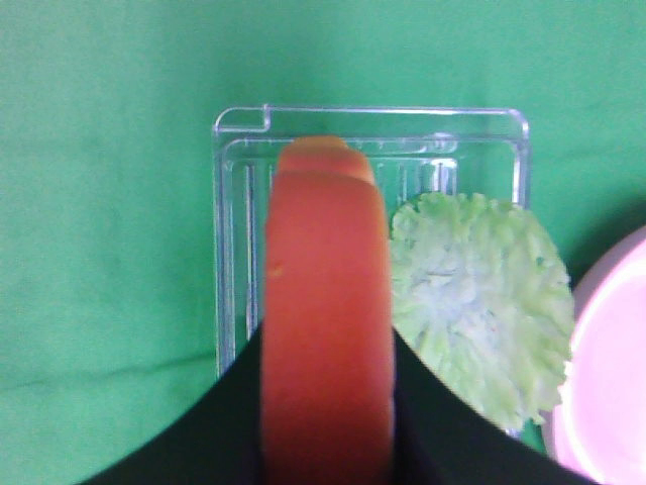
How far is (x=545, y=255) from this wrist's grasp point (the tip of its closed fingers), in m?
0.125

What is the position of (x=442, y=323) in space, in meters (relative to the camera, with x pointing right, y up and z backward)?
(0.061, -0.052, -0.251)

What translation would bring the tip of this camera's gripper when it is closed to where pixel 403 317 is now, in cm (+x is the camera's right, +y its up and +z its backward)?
(4.2, -1.8, -13.2)

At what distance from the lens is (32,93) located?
213mm

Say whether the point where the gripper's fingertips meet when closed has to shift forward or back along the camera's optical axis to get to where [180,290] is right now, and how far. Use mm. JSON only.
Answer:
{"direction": "forward", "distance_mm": 115}

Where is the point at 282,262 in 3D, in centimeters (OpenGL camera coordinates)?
(-0.6, -0.6, -7.1)

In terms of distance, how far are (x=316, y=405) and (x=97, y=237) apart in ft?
0.609

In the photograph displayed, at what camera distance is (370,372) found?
0.230ft

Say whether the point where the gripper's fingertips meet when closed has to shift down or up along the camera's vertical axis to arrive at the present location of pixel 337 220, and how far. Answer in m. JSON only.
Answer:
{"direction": "up", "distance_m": 0.032}

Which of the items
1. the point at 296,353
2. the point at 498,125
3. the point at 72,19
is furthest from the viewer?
the point at 498,125

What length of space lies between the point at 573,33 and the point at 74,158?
0.257 metres

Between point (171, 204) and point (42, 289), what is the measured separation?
66 mm

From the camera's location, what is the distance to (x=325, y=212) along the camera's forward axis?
0.246 ft

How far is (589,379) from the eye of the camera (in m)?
0.274

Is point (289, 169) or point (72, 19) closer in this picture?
point (289, 169)

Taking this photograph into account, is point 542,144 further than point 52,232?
Yes

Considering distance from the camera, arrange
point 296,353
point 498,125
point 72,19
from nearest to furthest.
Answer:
point 296,353, point 72,19, point 498,125

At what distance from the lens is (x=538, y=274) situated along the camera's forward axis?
0.208 meters

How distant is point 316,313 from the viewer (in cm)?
7.0

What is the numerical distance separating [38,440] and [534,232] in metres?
0.237

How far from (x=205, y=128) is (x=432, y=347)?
15.4cm

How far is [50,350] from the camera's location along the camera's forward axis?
225 mm

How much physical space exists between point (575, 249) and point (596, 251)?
13 millimetres

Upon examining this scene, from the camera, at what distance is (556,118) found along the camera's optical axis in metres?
0.271

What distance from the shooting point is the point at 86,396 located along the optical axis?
23.1 cm

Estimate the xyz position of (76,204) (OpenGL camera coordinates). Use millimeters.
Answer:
(-108, 7, -221)

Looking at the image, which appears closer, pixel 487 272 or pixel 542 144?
pixel 487 272
